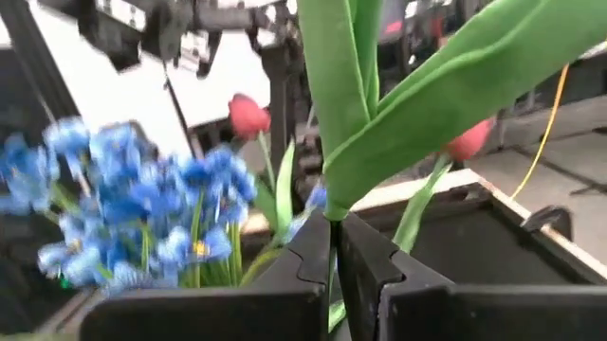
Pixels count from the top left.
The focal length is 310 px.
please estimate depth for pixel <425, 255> 0.5 meters
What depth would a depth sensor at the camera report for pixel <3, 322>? 0.6 meters
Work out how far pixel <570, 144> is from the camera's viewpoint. 2.6 meters
